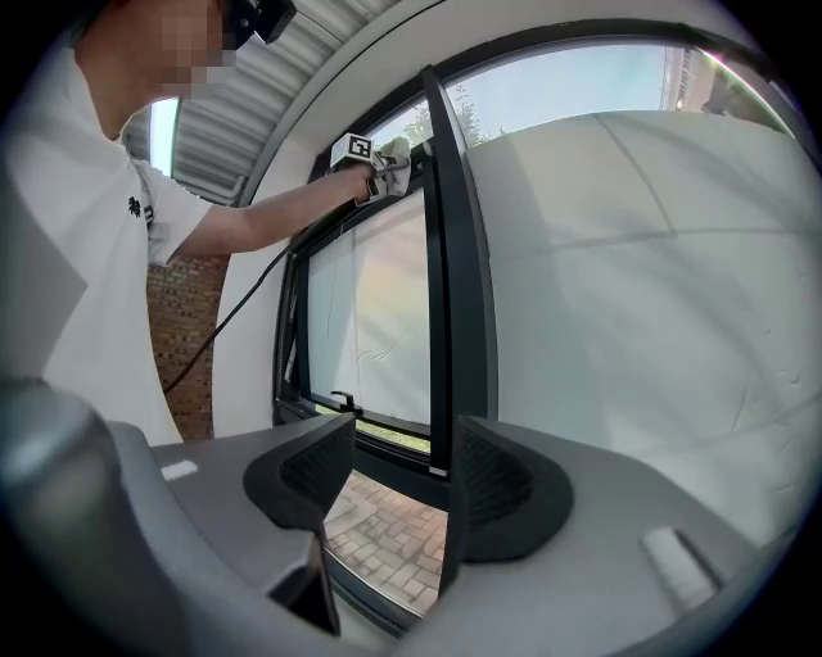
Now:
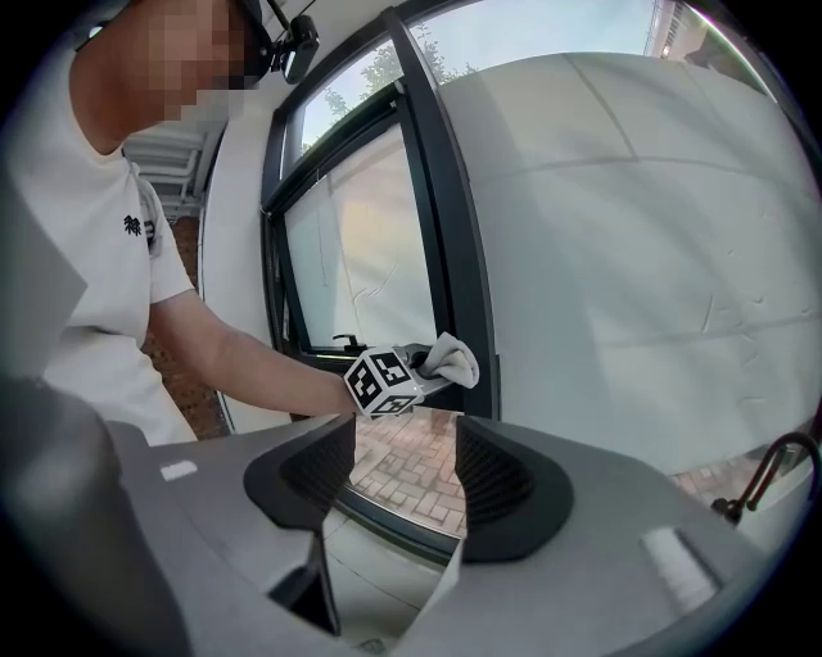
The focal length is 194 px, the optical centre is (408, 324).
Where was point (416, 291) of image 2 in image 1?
[421, 364]
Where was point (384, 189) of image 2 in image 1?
[403, 251]
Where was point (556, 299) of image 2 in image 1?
[576, 400]
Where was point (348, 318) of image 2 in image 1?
[350, 376]
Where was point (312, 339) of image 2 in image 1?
[313, 387]
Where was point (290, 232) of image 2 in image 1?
[312, 278]
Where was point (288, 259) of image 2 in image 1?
[305, 303]
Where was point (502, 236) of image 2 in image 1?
[520, 321]
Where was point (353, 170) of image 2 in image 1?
[378, 227]
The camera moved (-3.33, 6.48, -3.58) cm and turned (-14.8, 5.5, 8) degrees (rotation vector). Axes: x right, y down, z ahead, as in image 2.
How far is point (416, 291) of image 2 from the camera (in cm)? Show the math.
Match in image 1: (421, 364)
Lens distortion: small
With the camera's turn undone = (421, 364) rotated by (14.8, -5.5, -8) degrees = (404, 313)
Shift in y = 313 - 291 = 22 px
Pixels from centre = 313 - 324 = -11 px
Depth = (focal length * move down - pixels from centre * move ahead) / shift = (194 * 6.48 - (-11) * (-3.58)) / 22 = (1257.12 - 39.38) / 22 = 1217.74 / 22 = 55.4 cm
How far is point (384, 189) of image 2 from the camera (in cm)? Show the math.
Match in image 1: (403, 251)
Lens distortion: too large to triangulate
Estimated depth ~ 52.4 cm
